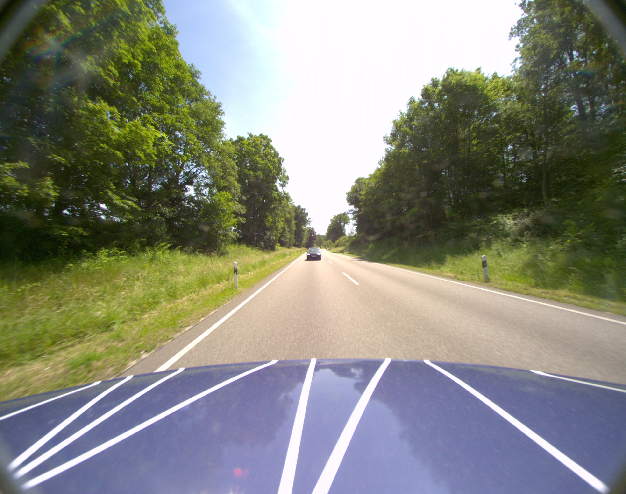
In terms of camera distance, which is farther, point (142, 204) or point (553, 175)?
point (553, 175)

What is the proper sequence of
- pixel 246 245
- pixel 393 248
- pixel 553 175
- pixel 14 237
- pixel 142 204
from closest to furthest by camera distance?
pixel 14 237, pixel 142 204, pixel 553 175, pixel 246 245, pixel 393 248

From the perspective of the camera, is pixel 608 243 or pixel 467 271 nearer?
pixel 608 243

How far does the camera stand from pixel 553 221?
1468cm

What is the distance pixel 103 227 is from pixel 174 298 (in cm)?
785

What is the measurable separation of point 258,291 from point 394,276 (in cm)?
701

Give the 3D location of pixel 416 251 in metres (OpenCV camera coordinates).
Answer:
(11.06, 0.20, 23.80)

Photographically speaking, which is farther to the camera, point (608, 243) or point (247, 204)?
point (247, 204)

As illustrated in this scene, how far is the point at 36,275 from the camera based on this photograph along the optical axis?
22.0 ft

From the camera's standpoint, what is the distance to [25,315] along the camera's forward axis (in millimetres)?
4986

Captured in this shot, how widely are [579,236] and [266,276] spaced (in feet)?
49.4

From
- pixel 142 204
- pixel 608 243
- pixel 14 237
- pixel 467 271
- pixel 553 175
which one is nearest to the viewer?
pixel 14 237

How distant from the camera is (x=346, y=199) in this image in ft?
232

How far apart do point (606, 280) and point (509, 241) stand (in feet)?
30.2

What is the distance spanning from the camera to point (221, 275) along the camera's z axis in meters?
10.6

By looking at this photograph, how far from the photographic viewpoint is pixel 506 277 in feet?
31.1

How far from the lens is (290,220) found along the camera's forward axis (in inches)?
3045

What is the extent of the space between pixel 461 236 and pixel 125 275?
27.4 metres

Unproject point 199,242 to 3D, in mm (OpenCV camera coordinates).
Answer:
(-9055, -560, 17334)

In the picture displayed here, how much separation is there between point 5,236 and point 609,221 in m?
27.0

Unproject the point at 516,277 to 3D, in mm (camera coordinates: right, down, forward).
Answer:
(9333, 1287, 10121)

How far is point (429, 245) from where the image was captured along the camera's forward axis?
24.6 metres

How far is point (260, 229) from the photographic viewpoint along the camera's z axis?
38977 millimetres
